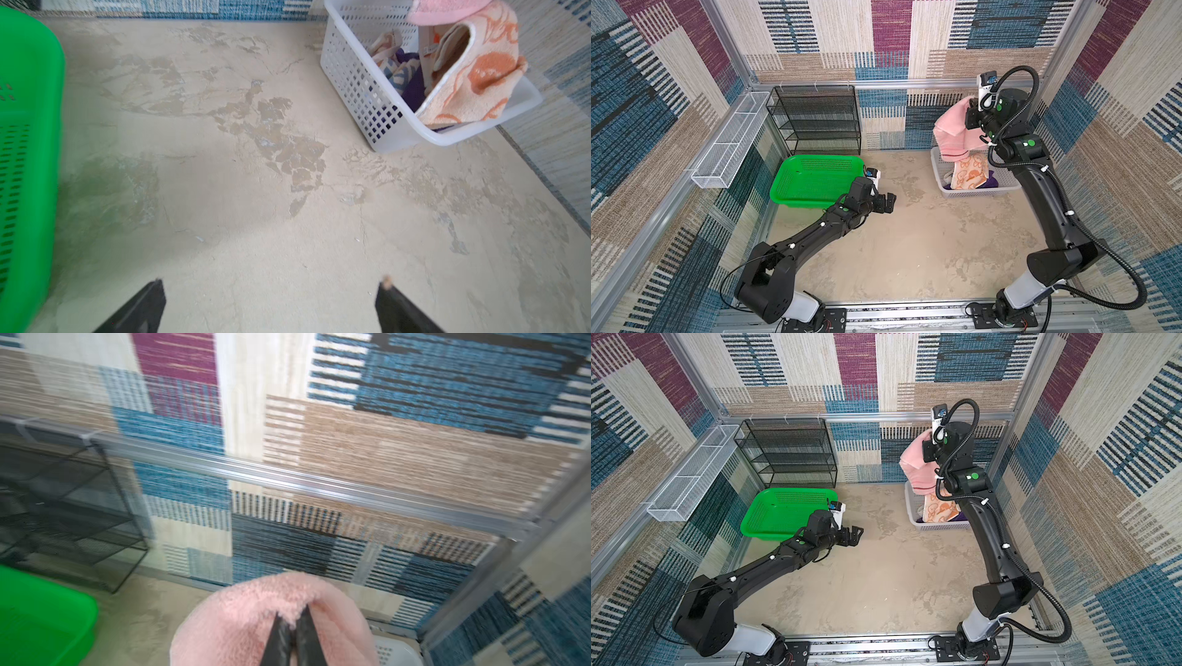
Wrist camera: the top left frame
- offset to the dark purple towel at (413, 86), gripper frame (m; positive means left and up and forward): -0.21, 0.01, 0.26
